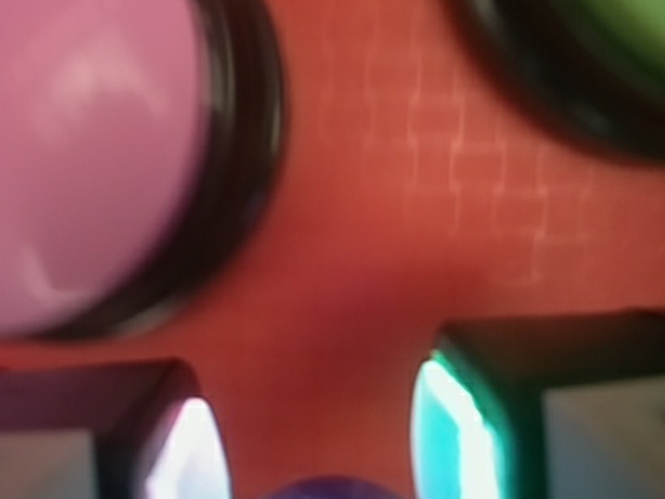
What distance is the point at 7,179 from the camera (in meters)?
0.07

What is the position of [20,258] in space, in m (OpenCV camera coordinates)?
(-0.043, 0.001, 0.071)

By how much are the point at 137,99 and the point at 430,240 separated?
0.06 meters

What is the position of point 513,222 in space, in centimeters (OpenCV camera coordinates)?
(3.3, -0.5, 9.9)

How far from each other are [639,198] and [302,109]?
6.5 centimetres

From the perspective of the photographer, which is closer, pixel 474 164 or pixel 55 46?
pixel 55 46

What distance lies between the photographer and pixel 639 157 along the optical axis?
0.09 metres

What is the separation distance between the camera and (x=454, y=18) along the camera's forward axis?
9.4 cm

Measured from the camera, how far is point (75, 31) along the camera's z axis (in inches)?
2.61

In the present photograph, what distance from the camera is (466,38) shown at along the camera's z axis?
95 mm

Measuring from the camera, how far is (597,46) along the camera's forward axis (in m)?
0.07

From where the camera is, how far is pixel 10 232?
0.07 metres

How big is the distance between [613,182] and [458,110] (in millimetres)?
32

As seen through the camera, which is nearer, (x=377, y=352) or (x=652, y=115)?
(x=652, y=115)

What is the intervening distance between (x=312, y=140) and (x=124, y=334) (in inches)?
2.02

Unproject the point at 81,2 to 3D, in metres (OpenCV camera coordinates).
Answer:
(-0.033, -0.032, 0.066)

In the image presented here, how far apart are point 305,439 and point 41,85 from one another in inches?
3.07

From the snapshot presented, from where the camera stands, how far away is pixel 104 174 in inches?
2.74

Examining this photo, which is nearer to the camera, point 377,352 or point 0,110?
point 0,110

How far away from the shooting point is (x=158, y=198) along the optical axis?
70 millimetres

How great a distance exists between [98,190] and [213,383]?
0.05 m
